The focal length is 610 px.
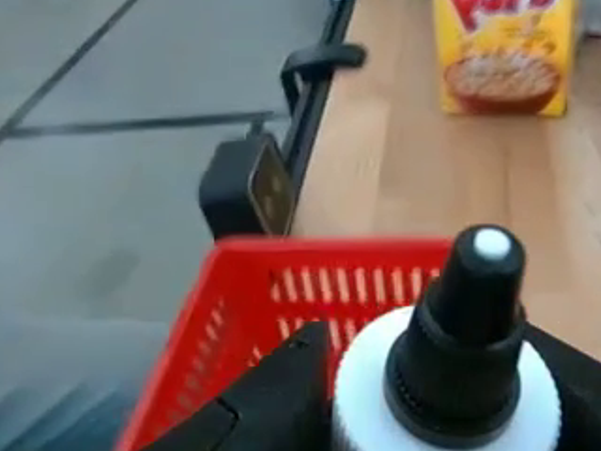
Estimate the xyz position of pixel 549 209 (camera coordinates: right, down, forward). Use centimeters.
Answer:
(12.2, -0.8, 28.9)

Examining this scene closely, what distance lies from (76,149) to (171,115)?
0.338 m

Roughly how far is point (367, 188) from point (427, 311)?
0.267 metres

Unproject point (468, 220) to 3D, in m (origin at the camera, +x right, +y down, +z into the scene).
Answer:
(0.084, -0.002, 0.297)

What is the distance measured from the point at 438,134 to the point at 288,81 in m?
0.144

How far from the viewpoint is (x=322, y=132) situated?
1.269 ft

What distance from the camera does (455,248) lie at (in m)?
0.064

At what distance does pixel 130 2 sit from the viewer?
3.168m

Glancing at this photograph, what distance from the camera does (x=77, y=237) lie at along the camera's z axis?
1749 millimetres

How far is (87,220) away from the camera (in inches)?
70.93

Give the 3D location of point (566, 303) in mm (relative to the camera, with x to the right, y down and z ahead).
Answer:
(112, 33, 246)

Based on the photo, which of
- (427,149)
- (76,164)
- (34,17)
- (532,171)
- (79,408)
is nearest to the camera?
(532,171)

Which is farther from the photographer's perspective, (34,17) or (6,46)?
(34,17)

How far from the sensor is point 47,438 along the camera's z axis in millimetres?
620

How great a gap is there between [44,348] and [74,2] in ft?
10.175

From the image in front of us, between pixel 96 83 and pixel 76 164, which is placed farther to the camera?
pixel 96 83

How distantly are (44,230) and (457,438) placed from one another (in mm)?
1900

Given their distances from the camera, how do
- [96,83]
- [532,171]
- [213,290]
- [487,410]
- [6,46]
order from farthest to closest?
[6,46], [96,83], [532,171], [213,290], [487,410]

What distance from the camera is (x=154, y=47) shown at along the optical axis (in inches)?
105.01

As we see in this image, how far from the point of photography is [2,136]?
2.319 meters

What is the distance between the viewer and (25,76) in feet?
8.864

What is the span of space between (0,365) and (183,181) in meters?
1.262

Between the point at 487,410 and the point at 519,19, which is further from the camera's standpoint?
the point at 519,19
